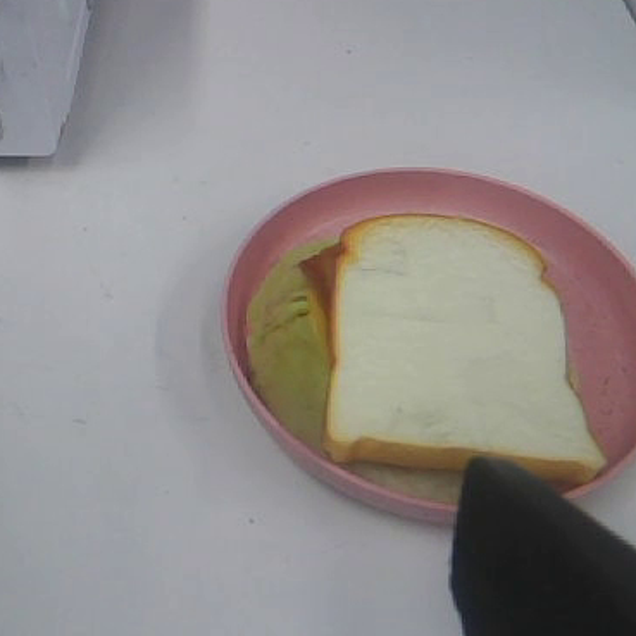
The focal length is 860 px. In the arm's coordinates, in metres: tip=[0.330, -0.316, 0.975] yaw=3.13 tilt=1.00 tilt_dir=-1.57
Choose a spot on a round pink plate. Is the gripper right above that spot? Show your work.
Round pink plate: pixel (624, 290)
Where the gripper would land: below the picture
Error right in the picture ≈ 0.212 m
Error up in the picture ≈ 0.212 m
Picture right, in the arm's axes = (cos(yaw), sin(yaw)) = (cos(3.13), sin(3.13)) = (-1.000, 0.012)
Picture up, in the arm's axes = (-sin(yaw), cos(yaw)) = (-0.012, -1.000)
Move = error right × picture right + error up × picture up = 0.212 × (-1.000, 0.012) + 0.212 × (-0.012, -1.000) = (-0.215, -0.209) m
Goal = tip + move = (0.330, -0.316) + (-0.215, -0.209) = (0.115, -0.525) m
Length of the move = √((-0.215)² + (-0.209)²) = 0.300 m
Lined up (within 0.02 m)? 0.300 ≥ 0.02, so no
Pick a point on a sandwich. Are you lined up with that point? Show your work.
Sandwich: pixel (445, 350)
Where the gripper would land: below the picture
Error right in the picture ≈ 0.107 m
Error up in the picture ≈ 0.158 m
Picture right, in the arm's axes = (cos(yaw), sin(yaw)) = (cos(3.13), sin(3.13)) = (-1.000, 0.012)
Picture up, in the arm's axes = (-sin(yaw), cos(yaw)) = (-0.012, -1.000)
Move = error right × picture right + error up × picture up = 0.107 × (-1.000, 0.012) + 0.158 × (-0.012, -1.000) = (-0.109, -0.157) m
Goal = tip + move = (0.330, -0.316) + (-0.109, -0.157) = (0.221, -0.473) m
Length of the move = √((-0.109)² + (-0.157)²) = 0.191 m
Lined up (within 0.02 m)? 0.191 ≥ 0.02, so no
